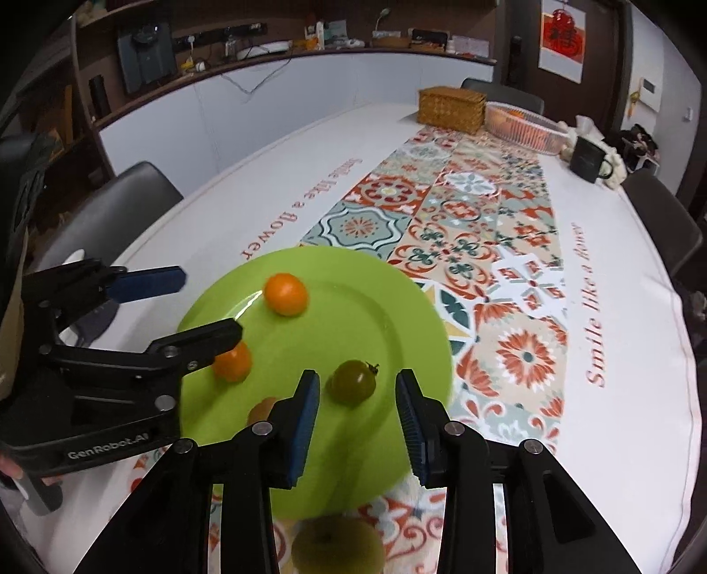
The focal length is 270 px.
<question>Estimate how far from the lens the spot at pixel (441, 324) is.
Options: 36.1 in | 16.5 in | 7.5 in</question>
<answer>7.5 in</answer>
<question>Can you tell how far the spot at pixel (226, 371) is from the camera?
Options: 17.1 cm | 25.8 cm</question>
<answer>17.1 cm</answer>
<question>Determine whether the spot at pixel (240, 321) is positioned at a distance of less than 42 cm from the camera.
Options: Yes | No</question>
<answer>Yes</answer>
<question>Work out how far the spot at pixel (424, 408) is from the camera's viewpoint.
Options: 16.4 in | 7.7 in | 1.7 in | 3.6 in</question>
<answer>3.6 in</answer>
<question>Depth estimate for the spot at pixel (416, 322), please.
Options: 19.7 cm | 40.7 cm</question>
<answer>19.7 cm</answer>
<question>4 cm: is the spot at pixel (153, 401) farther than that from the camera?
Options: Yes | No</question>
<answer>Yes</answer>
